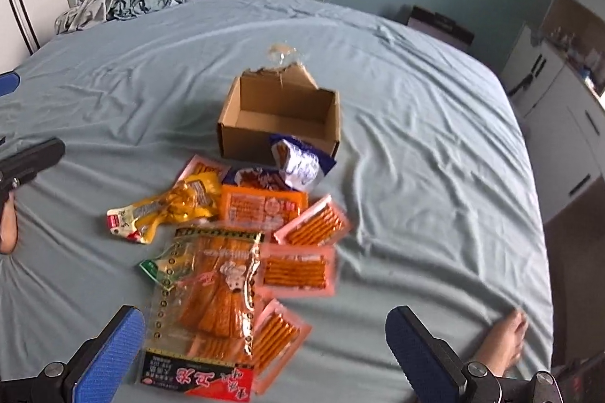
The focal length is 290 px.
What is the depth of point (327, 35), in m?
0.68
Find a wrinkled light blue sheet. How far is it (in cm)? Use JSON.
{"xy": [433, 183], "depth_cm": 44.8}
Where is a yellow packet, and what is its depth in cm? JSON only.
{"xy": [193, 198], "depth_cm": 39.9}
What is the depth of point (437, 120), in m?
0.52
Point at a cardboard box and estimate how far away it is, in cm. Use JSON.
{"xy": [266, 102], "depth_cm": 49.3}
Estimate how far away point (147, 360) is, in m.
0.30
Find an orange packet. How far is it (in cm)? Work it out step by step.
Pixel: (248, 209)
Opposite edges: (220, 205), (301, 213)
Span in pixels = sqrt((301 - 220)**2 + (213 - 205)**2) = 81 px
Physical span ~ 11.5 cm
Depth = focal length * physical span / span in pixels = 290 * 11.5 / 81 = 41.2 cm
